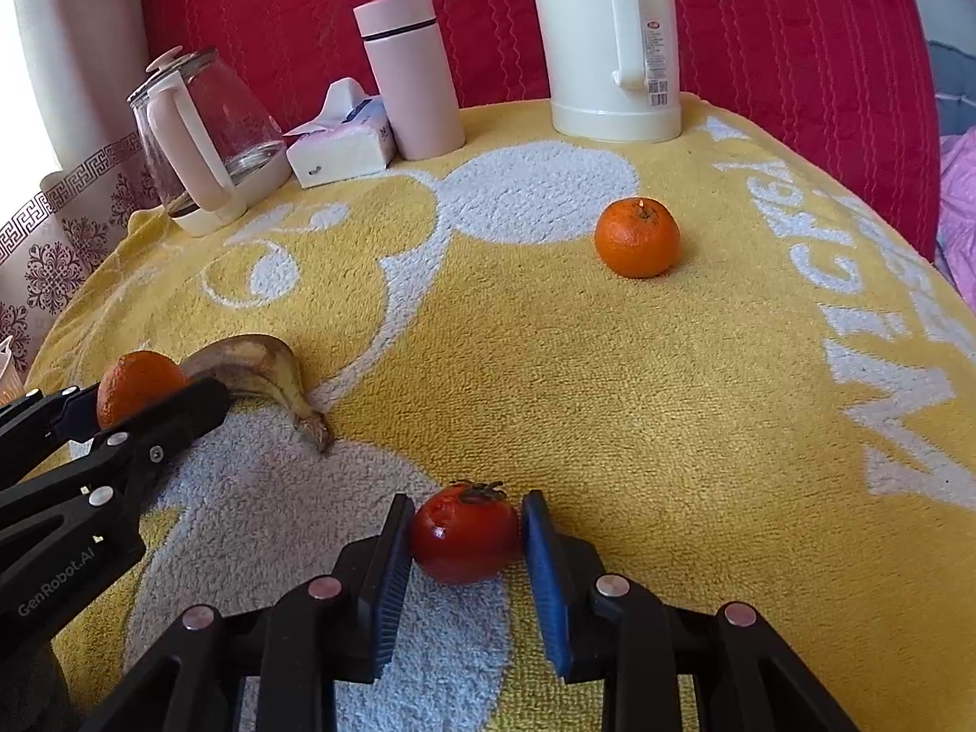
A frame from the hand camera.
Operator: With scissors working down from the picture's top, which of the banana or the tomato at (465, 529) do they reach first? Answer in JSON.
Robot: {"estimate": "the banana"}
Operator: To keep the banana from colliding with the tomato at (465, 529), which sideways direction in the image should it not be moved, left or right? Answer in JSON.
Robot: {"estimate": "right"}
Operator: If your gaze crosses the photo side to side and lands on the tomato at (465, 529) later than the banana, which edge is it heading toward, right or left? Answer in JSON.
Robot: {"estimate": "right"}
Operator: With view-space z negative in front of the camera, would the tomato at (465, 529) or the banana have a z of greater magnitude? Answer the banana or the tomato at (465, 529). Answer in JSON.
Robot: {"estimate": "the banana"}
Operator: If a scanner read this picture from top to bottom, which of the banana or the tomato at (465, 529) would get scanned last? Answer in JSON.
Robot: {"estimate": "the tomato"}
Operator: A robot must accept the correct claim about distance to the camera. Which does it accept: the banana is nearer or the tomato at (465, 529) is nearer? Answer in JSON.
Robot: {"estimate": "the tomato is nearer"}
